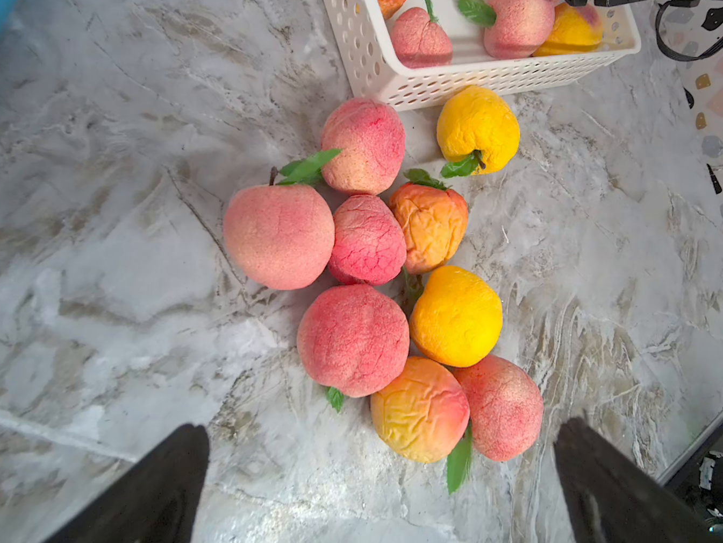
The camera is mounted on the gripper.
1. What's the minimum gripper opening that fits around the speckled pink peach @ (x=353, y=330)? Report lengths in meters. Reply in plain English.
In reality, the speckled pink peach @ (x=353, y=330) is 0.071 meters wide.
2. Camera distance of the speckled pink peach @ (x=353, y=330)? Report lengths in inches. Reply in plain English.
In camera coordinates, the speckled pink peach @ (x=353, y=330) has a depth of 8.8 inches.
